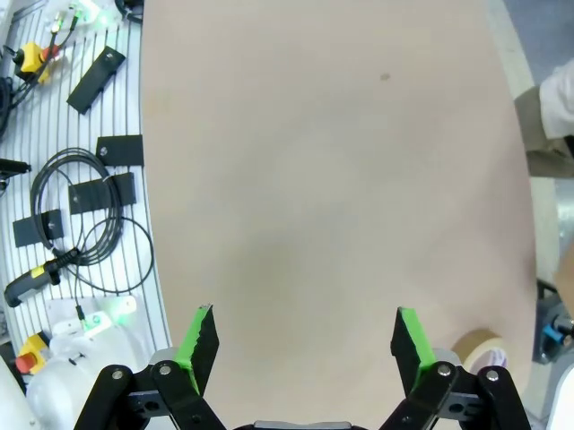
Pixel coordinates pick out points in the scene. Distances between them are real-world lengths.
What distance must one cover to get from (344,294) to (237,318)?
15.0 cm

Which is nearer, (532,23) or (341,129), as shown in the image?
(341,129)

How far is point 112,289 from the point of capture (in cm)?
56.5

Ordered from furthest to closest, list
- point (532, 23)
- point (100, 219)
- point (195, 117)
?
point (532, 23) > point (100, 219) > point (195, 117)

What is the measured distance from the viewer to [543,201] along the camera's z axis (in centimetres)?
132.4

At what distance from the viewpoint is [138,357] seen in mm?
547

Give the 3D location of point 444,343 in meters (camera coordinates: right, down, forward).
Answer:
(0.239, 0.187, 0.435)

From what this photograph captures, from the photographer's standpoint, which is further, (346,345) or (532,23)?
(532,23)

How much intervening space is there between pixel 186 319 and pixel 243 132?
26.9cm

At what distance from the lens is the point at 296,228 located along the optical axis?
42.8cm

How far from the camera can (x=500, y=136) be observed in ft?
1.42

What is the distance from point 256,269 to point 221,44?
1.075ft

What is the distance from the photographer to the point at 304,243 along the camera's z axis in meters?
0.43

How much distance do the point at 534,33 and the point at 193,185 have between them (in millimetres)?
2209

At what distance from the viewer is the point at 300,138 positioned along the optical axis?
42.6 cm

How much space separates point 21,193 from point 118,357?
432mm

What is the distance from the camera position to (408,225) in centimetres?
43.2

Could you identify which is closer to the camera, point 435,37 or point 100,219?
point 435,37

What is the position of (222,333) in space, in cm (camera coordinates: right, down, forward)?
(-9.0, 15.5, 42.7)

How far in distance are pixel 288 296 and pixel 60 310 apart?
0.50 m

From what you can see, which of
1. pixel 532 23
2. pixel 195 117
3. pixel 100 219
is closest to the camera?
pixel 195 117

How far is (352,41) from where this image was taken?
426 mm

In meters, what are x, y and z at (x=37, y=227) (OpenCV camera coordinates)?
(-0.519, 0.013, 0.531)
